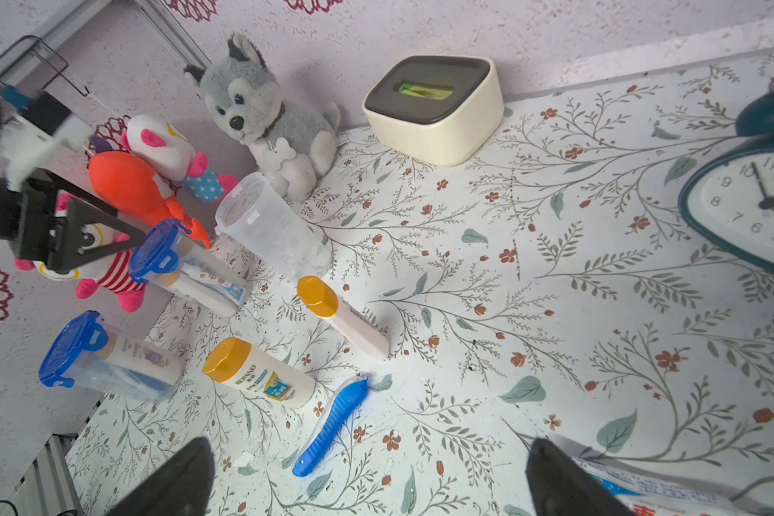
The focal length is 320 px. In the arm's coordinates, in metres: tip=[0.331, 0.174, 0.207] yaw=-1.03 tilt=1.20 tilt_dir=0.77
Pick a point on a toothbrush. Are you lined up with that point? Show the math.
Toothbrush: at (347, 398)
Spot straight below the gripper: (508, 514)
Gap right in the picture ≈ -0.128 m
Gap up in the picture ≈ 0.091 m
Picture right, in the arm's axes = (cos(yaw), sin(yaw)) = (cos(-1.03), sin(-1.03)) = (0.515, -0.857)
Picture up, in the arm's axes = (-sin(yaw), cos(yaw)) = (0.857, 0.515)
Move = gap right · picture right + gap up · picture up = -0.128 · (0.515, -0.857) + 0.091 · (0.857, 0.515) = (0.012, 0.157) m
New position = tip + move = (0.331, 0.174) + (0.012, 0.157) = (0.343, 0.331) m
Length of the move = √(0.012² + 0.157²) = 0.157 m
Lined up (within 0.02 m)? 0.157 ≥ 0.02, so no
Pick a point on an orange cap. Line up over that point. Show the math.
Orange cap: at (322, 300)
Spot straight below the gripper: (508, 514)
Gap right in the picture ≈ -0.088 m
Gap up in the picture ≈ 0.126 m
Picture right, in the arm's axes = (cos(yaw), sin(yaw)) = (cos(-1.03), sin(-1.03)) = (0.515, -0.857)
Picture up, in the arm's axes = (-sin(yaw), cos(yaw)) = (0.857, 0.515)
Move = gap right · picture right + gap up · picture up = -0.088 · (0.515, -0.857) + 0.126 · (0.857, 0.515) = (0.063, 0.140) m
New position = tip + move = (0.331, 0.174) + (0.063, 0.140) = (0.394, 0.314) m
Length of the move = √(0.063² + 0.140²) = 0.154 m
Lined up before moving (within 0.02 m)? 0.154 ≥ 0.02, so no
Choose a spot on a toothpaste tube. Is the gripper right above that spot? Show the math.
Toothpaste tube: at (664, 502)
Spot straight below the gripper: (508, 514)
Gap right in the picture ≈ 0.091 m
Gap up in the picture ≈ 0.002 m
Picture right, in the arm's axes = (cos(yaw), sin(yaw)) = (cos(-1.03), sin(-1.03)) = (0.515, -0.857)
Picture up, in the arm's axes = (-sin(yaw), cos(yaw)) = (0.857, 0.515)
Move = gap right · picture right + gap up · picture up = 0.091 · (0.515, -0.857) + 0.002 · (0.857, 0.515) = (0.049, -0.077) m
New position = tip + move = (0.331, 0.174) + (0.049, -0.077) = (0.380, 0.097) m
Length of the move = √(0.049² + (-0.077)²) = 0.091 m
Lined up (within 0.02 m)? 0.091 ≥ 0.02, so no
